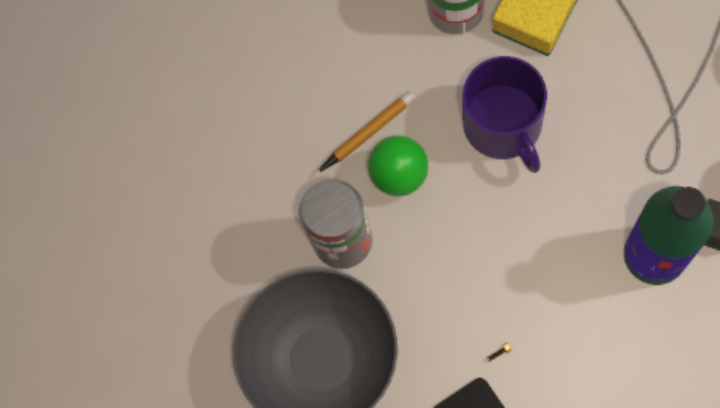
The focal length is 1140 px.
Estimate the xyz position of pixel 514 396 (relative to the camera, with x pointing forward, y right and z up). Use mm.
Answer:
(1193, 164, -204)

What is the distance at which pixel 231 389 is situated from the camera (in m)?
1.223

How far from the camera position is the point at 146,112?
1326mm

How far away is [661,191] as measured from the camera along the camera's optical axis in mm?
1099

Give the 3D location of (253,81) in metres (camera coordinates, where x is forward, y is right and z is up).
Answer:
(1.326, -0.122, 0.142)

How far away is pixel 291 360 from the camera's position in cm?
122.2

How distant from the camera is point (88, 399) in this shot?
1.233 m

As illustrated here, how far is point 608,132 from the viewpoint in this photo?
1.270 m

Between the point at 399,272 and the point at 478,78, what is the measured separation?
0.230 meters

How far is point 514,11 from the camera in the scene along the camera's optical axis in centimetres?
128.2

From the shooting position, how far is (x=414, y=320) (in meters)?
1.227

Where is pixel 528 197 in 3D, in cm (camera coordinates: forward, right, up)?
(125.6, 18.7, 0.7)

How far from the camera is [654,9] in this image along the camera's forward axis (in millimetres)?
1309
